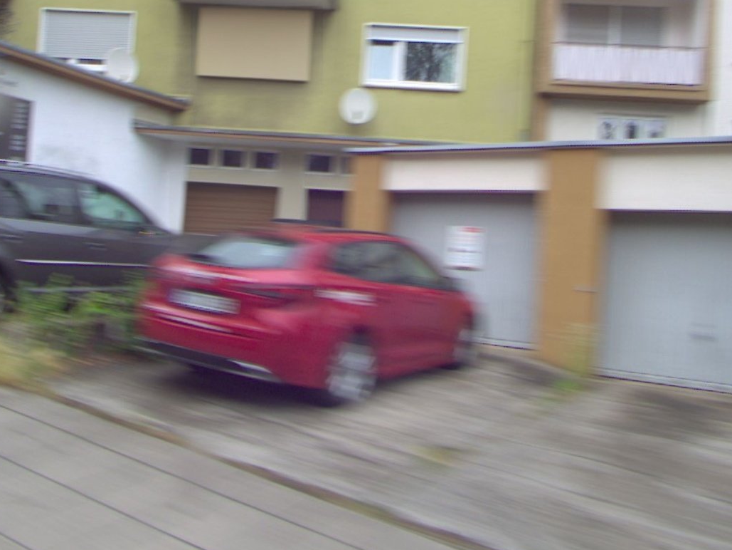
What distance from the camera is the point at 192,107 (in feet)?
54.8

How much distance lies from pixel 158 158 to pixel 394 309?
11.9m

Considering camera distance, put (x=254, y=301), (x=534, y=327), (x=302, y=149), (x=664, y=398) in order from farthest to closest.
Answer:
1. (x=302, y=149)
2. (x=534, y=327)
3. (x=664, y=398)
4. (x=254, y=301)

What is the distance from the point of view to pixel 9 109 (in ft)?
42.8

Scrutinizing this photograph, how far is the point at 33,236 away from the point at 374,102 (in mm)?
10589

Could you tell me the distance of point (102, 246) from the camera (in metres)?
7.94

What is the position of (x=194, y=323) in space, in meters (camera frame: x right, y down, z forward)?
(-1.31, 0.35, 5.32)

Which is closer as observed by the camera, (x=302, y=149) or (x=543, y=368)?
(x=543, y=368)

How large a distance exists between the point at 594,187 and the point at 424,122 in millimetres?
7964

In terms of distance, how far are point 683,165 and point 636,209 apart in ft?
2.68

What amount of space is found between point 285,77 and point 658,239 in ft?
34.1

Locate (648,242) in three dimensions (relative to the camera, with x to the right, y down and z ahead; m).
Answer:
(3.65, -0.41, 9.26)

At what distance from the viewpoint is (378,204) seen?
10.7 m

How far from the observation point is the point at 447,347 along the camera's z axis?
7571 mm

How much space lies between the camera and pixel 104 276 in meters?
8.01

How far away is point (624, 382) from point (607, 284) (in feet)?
4.35

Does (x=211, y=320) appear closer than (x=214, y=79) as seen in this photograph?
Yes

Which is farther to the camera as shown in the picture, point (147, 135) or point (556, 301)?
point (147, 135)

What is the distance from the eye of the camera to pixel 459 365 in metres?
8.13

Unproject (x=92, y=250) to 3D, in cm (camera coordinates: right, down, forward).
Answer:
(-309, -27, 780)

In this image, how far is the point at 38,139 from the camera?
13.7 meters

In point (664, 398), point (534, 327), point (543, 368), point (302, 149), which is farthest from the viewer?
point (302, 149)

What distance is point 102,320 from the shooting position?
6454mm
